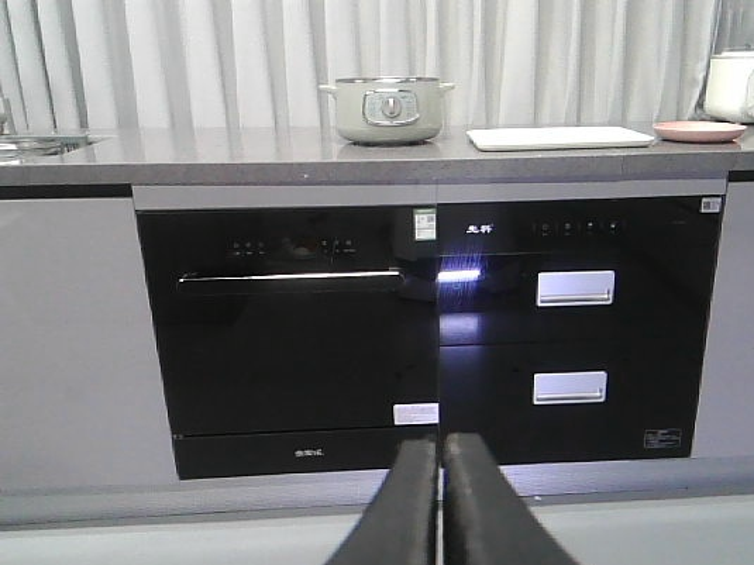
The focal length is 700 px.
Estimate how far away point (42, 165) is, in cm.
131.1
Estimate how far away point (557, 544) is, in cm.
8.1
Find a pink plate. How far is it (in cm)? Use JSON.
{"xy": [701, 130], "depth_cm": 147.5}
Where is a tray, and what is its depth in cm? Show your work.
Location: (560, 137)
Endpoints: (471, 141), (651, 136)
Size in pixels = sqrt((651 - 471)^2 + (141 - 136)^2) = 180 px
Real size ≈ 38.5 cm
Distance = focal length * real size / size in pixels = 700 * 38.5 / 180 = 149.7 cm
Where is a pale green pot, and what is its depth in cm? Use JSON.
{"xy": [388, 112], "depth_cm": 146.4}
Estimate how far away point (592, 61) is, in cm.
192.2
